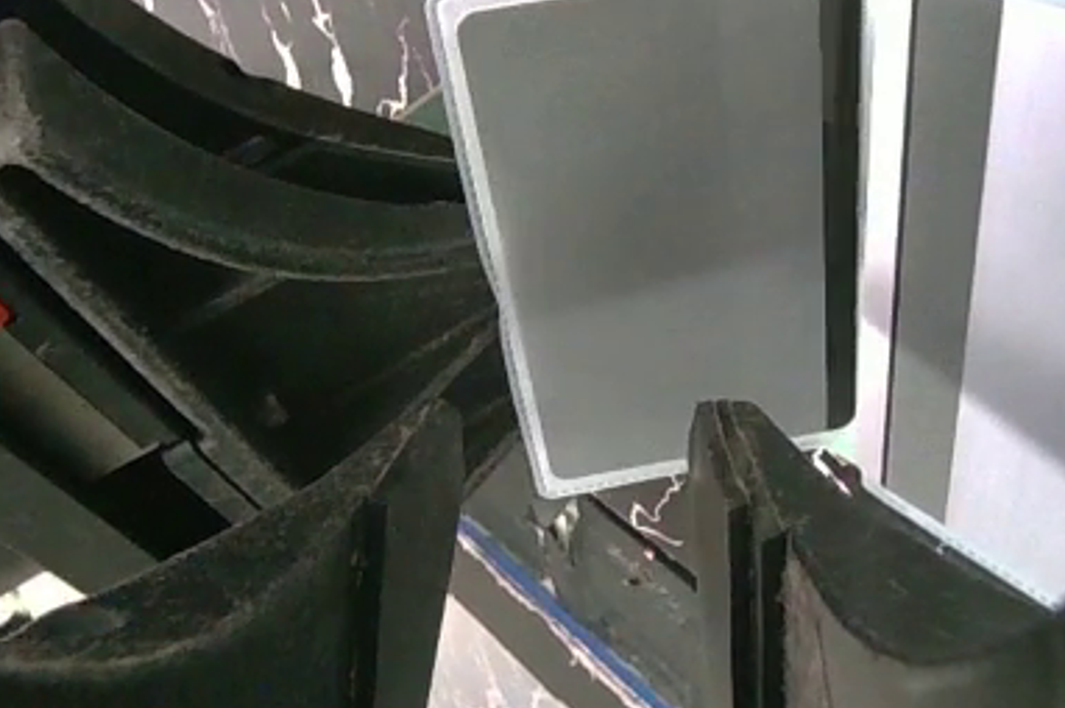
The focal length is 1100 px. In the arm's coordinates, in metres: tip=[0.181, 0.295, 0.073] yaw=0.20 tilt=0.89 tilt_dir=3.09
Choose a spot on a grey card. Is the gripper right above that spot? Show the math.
Grey card: at (662, 199)
Going straight down, the gripper lands at: (779, 294)
Error right in the picture ~ -0.012 m
Error up in the picture ~ 0.017 m
Picture right, in the arm's axes = (cos(yaw), sin(yaw)) = (cos(0.20), sin(0.20)) = (0.980, 0.199)
Picture up, in the arm's axes = (-sin(yaw), cos(yaw)) = (-0.199, 0.980)
Move = error right * picture right + error up * picture up = -0.012 * (0.980, 0.199) + 0.017 * (-0.199, 0.980) = (-0.015, 0.014) m
Goal = tip + move = (0.181, 0.295) + (-0.015, 0.014) = (0.166, 0.309) m
Distance to move = sqrt((-0.015)**2 + 0.014**2) = 0.021 m
Lined up (within 0.02 m)? 0.021 >= 0.02, so no
